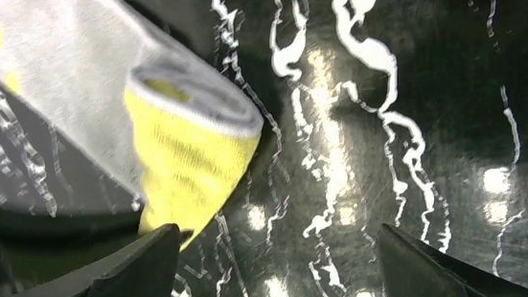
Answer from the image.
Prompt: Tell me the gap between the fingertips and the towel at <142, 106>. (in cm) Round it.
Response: 10 cm

